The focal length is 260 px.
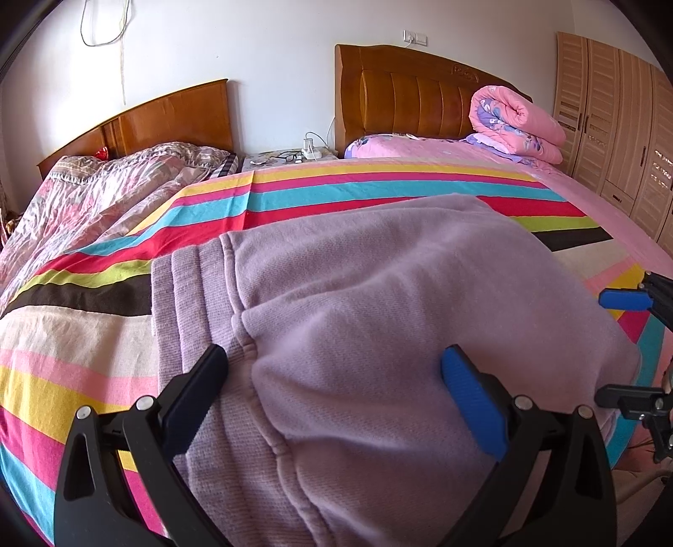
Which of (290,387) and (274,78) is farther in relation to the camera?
(274,78)

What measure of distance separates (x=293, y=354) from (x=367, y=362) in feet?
0.095

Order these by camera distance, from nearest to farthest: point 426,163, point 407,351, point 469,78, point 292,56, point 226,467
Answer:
1. point 226,467
2. point 407,351
3. point 426,163
4. point 292,56
5. point 469,78

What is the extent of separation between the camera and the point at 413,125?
4.289 feet

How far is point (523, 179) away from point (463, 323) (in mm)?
604

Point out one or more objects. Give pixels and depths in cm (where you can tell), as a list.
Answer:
- lilac pants (378, 319): 11.1 cm
- striped bedsheet (84, 328)
- patterned quilt (105, 189)
- rolled pink quilt (517, 126): 98.8 cm
- wardrobe (622, 126)

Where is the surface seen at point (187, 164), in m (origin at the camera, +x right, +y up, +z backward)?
(-0.713, 0.543, -1.020)

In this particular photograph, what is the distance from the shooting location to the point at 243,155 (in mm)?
1348

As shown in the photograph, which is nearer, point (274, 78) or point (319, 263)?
point (319, 263)

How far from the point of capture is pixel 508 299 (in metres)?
0.132

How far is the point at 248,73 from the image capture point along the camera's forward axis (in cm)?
104.0

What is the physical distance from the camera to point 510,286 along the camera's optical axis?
138 mm

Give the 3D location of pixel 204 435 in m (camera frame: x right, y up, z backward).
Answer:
(-0.052, -0.063, -0.079)

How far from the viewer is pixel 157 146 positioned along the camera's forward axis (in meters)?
0.995

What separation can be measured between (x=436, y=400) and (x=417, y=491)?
0.039 m

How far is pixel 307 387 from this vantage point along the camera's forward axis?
3.53 inches

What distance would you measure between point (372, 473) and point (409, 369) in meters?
0.045

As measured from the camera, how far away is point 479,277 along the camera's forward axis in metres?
0.143
